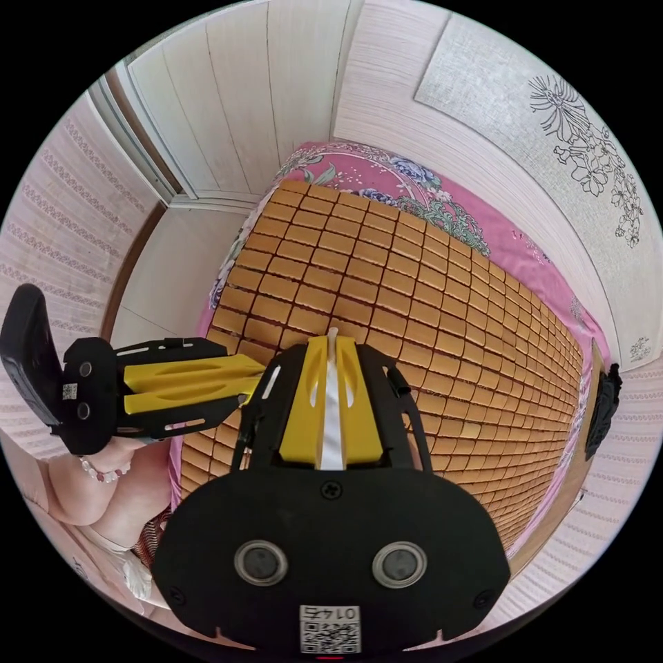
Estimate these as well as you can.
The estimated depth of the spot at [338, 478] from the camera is 46 millimeters.
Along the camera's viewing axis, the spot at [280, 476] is 47 millimeters out.
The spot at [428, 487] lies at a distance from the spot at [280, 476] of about 43 millimeters.
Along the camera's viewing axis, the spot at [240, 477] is 45 millimeters out.
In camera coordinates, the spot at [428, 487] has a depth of 42 millimeters.
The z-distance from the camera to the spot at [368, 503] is 40 millimeters.
